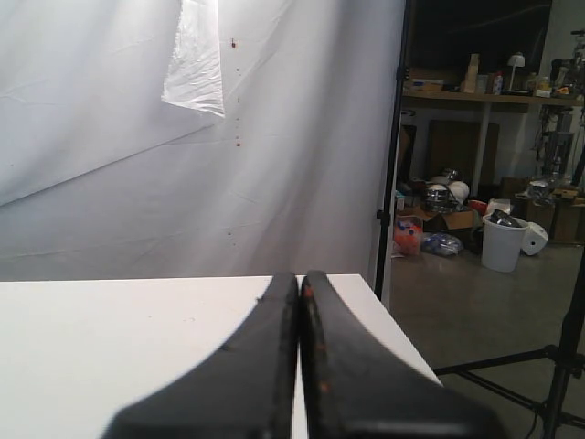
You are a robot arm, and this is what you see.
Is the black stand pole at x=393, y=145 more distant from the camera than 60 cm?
yes
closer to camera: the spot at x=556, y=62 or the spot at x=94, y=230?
The spot at x=94, y=230.
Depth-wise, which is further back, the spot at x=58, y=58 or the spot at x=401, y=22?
The farther one is the spot at x=401, y=22.
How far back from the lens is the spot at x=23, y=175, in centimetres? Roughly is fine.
About 106 cm from the camera.
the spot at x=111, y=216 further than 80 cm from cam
yes
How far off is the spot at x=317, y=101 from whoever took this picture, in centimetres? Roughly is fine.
I'd estimate 122 cm.
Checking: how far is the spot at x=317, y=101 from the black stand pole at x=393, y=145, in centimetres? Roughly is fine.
The distance is about 26 cm.
